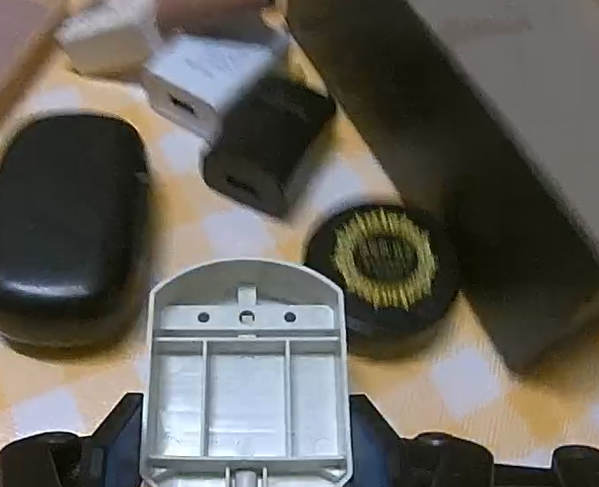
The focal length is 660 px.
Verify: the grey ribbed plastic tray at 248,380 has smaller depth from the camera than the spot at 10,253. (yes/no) Yes.
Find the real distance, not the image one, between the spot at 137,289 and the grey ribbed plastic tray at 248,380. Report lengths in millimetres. roughly 68 mm
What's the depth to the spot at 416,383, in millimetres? Depth: 197 mm.
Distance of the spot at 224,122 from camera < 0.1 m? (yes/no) No.
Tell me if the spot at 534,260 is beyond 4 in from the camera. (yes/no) Yes.
